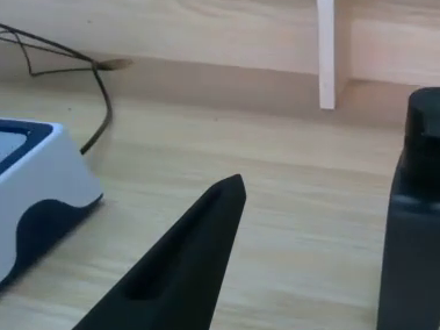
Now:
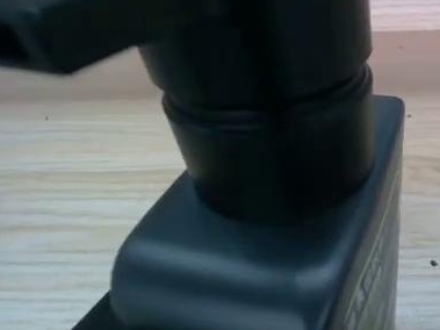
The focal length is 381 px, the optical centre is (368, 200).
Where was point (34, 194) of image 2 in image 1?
[218, 169]
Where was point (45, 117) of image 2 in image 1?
[215, 120]
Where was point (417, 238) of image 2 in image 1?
out of view
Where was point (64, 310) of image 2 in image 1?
[251, 237]
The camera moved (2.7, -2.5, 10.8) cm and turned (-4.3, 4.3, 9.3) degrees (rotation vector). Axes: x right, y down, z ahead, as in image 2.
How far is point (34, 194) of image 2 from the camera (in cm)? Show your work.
Match in image 1: (218, 169)
Lens distortion: too large to triangulate
Depth ≈ 21.0 cm
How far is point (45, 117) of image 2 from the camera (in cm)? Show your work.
Match in image 1: (215, 120)
Lens distortion: too large to triangulate
Depth ≈ 26.6 cm
